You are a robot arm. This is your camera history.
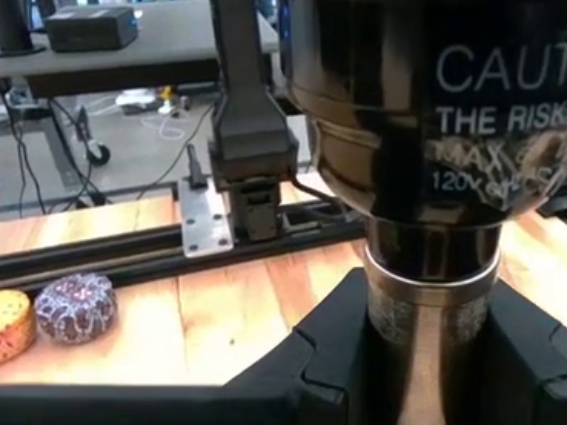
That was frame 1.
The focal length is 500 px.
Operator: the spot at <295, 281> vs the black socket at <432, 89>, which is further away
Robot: The spot at <295, 281>
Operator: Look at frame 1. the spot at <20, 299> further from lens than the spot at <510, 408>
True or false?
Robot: True
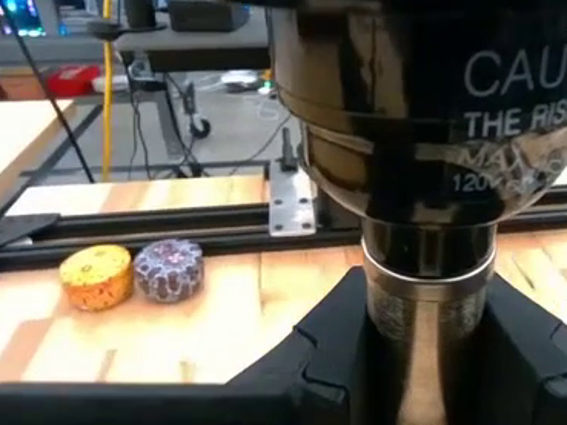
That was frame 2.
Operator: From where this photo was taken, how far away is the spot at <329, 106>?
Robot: 0.060 m
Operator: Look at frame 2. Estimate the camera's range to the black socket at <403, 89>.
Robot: 0.053 m
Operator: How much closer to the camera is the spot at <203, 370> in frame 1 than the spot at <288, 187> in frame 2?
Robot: 0.126 m
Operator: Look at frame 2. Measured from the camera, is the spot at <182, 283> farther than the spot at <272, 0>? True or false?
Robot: True
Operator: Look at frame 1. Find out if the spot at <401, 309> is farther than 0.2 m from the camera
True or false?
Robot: False
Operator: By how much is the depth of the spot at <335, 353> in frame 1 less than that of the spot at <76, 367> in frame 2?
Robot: 0.296 m
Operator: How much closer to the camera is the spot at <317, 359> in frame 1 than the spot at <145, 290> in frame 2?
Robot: 0.331 m
